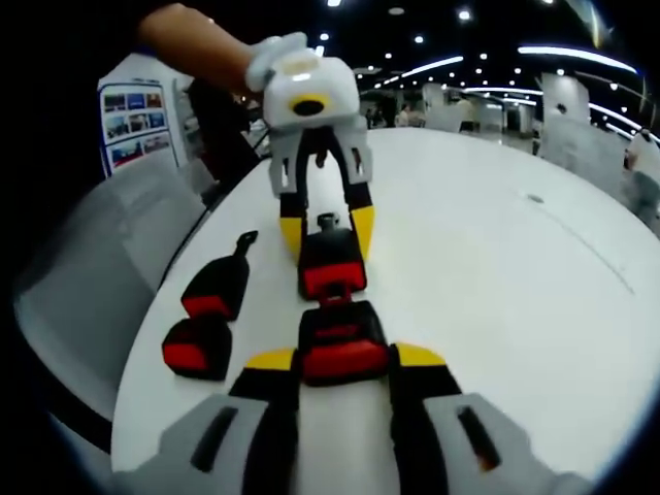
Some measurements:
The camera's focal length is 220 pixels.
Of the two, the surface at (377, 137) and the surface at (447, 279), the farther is the surface at (377, 137).
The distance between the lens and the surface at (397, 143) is 77.6 centimetres.
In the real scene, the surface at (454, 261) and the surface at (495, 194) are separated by 22.7 centimetres, point to point.
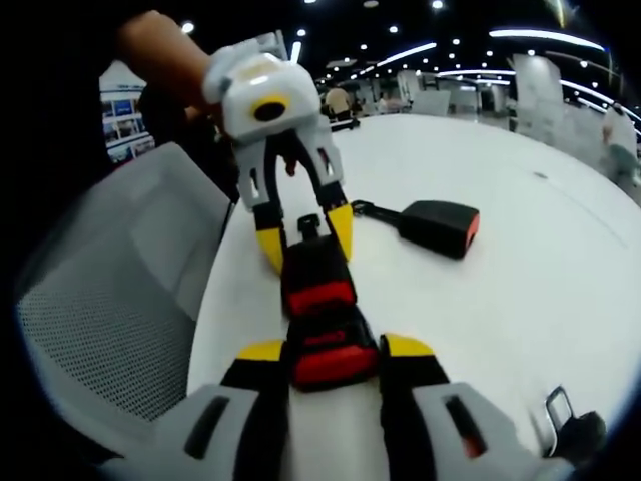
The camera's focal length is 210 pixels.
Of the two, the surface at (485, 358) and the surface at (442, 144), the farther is the surface at (442, 144).
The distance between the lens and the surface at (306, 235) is 23.0 centimetres.
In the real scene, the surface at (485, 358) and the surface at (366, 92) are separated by 672.8 centimetres, point to point.
